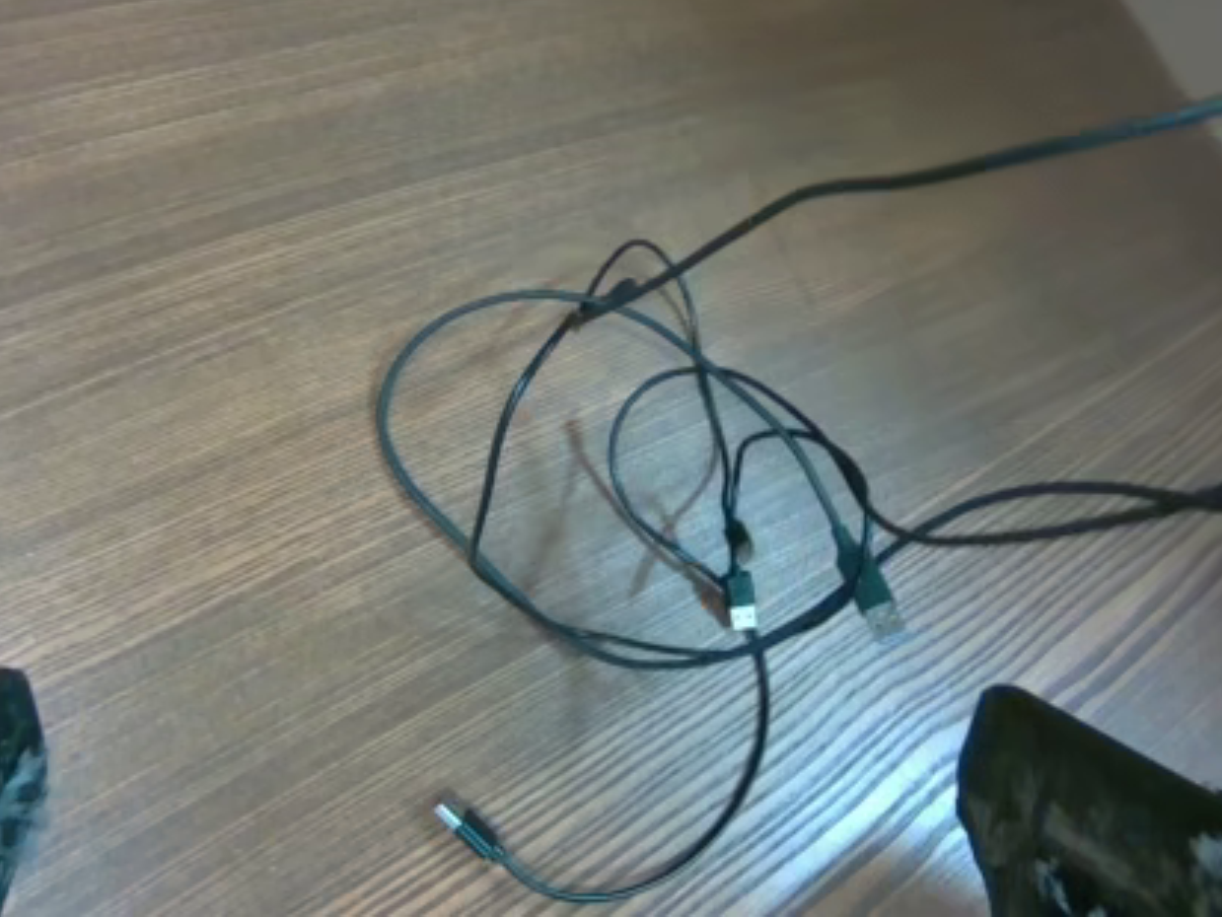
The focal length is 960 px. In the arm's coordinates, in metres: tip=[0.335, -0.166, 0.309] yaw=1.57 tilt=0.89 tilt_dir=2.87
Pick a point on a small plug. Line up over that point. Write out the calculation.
Small plug: at (738, 587)
Going straight down, the gripper lands at: (246, 758)
Offset right in the picture ≈ 0.229 m
Offset up in the picture ≈ 0.084 m
Picture right, in the arm's axes = (cos(yaw), sin(yaw)) = (cos(1.57), sin(1.57)) = (0.001, 1.000)
Picture up, in the arm's axes = (-sin(yaw), cos(yaw)) = (-1.000, 0.001)
Move = offset right · picture right + offset up · picture up = 0.229 · (0.001, 1.000) + 0.084 · (-1.000, 0.001) = (-0.084, 0.229) m
New position = tip + move = (0.335, -0.166) + (-0.084, 0.229) = (0.251, 0.063) m
Distance to move = √((-0.084)² + 0.229²) = 0.244 m
Lined up already (within 0.02 m)? 0.244 ≥ 0.02, so no
